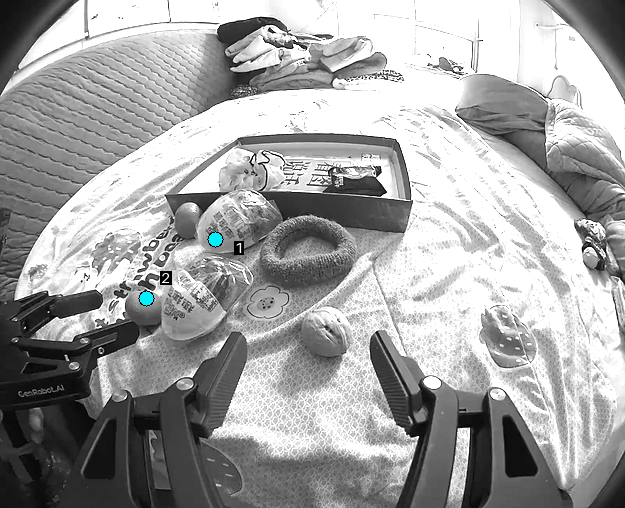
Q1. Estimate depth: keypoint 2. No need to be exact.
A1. 0.17 m

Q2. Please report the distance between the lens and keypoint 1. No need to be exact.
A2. 0.19 m

